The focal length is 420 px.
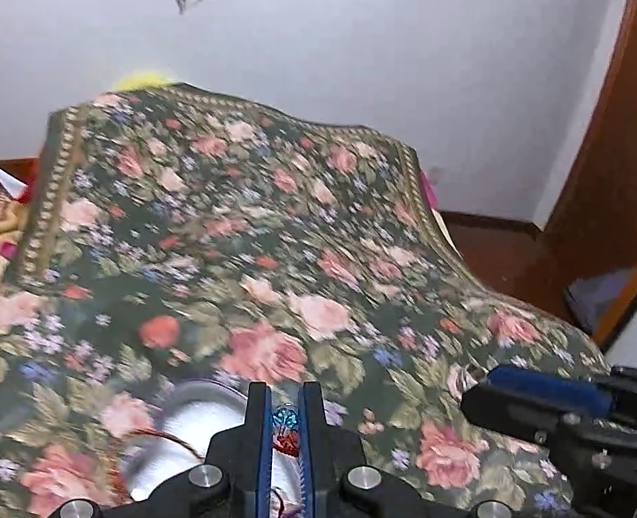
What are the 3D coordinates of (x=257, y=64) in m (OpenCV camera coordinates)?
(-0.209, -0.703, 1.383)

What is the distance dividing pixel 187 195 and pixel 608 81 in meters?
2.203

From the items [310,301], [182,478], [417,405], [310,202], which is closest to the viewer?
[182,478]

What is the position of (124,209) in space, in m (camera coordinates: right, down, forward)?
(-0.261, -0.070, 0.521)

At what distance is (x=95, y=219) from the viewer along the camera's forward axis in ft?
1.563

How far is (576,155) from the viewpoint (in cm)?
194.2

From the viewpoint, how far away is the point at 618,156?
165.1 centimetres

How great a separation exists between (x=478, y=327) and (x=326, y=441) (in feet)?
1.149

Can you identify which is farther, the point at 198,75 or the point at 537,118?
the point at 537,118

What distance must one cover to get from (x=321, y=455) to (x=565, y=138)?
8.133 ft

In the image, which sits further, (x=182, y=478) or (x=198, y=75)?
(x=198, y=75)

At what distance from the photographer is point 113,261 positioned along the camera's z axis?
0.454 meters

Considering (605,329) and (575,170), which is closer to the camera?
(605,329)

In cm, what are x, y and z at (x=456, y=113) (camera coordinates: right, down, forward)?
(62.5, -65.8, 173.7)

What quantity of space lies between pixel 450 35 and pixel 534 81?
562 mm

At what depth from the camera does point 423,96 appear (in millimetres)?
1639

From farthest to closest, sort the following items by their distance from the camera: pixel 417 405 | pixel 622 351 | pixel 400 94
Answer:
pixel 400 94
pixel 622 351
pixel 417 405

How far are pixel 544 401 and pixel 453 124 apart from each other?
1.842 m

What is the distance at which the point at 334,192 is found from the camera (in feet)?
2.442

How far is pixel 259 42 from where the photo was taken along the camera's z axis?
1.334m

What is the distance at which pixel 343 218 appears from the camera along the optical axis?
2.346 ft

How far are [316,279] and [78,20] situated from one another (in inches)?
52.22

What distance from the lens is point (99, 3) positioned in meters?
1.060
